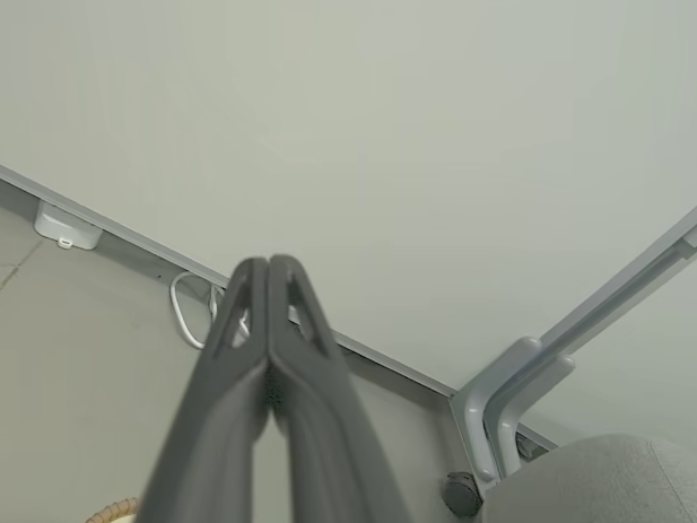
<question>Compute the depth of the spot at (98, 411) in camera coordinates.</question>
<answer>About 24.6 inches</answer>
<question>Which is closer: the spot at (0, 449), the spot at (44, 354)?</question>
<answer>The spot at (0, 449)</answer>
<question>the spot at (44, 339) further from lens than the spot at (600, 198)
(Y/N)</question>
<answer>N</answer>
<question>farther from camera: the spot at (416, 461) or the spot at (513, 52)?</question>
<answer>The spot at (416, 461)</answer>
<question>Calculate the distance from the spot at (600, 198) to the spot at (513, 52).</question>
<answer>About 9.8 inches</answer>
